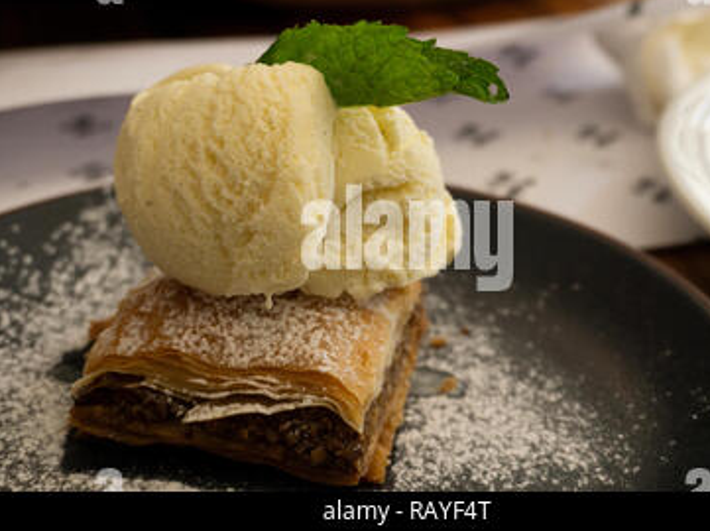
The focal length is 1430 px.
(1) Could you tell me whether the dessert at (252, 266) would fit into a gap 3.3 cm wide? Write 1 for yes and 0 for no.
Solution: 0
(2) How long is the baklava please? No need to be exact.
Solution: roughly 7 cm
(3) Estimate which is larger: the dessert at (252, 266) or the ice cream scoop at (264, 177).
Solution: the dessert
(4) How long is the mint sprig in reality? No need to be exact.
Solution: roughly 5 cm
